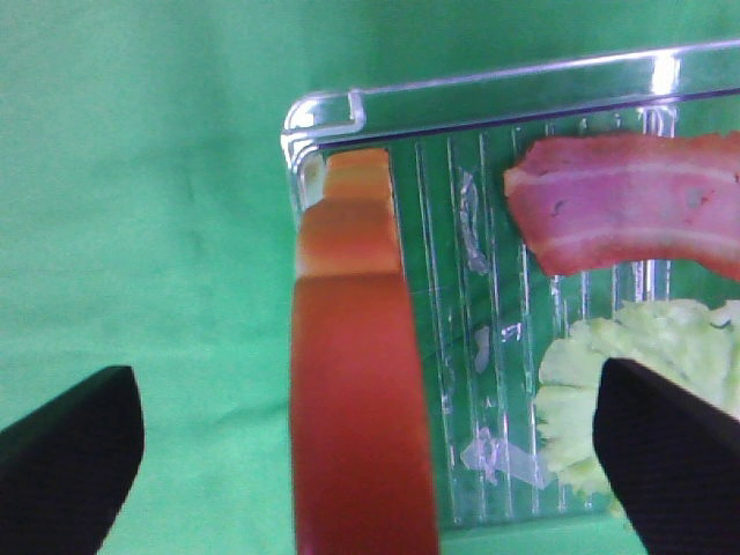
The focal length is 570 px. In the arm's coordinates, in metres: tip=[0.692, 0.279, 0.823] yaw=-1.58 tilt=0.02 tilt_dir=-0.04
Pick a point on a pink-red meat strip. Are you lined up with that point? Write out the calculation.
Pink-red meat strip: pixel (599, 201)
Spot straight below the gripper: (363, 253)
Gap right in the image ≈ 0.081 m
Gap up in the image ≈ 0.023 m
Image right, in the arm's axes = (cos(yaw), sin(yaw)) = (cos(-1.58), sin(-1.58)) = (-0.009, -1.000)
Image up, in the arm's axes = (-sin(yaw), cos(yaw)) = (1.000, -0.009)
Move = gap right * image right + gap up * image up = 0.081 * (-0.009, -1.000) + 0.023 * (1.000, -0.009) = (0.022, -0.081) m
New position = tip + move = (0.692, 0.279) + (0.022, -0.081) = (0.714, 0.198) m
Distance to move = sqrt(0.022^2 + (-0.081)^2) = 0.084 m
Lined up (within 0.02 m)? 0.084 >= 0.02, so no
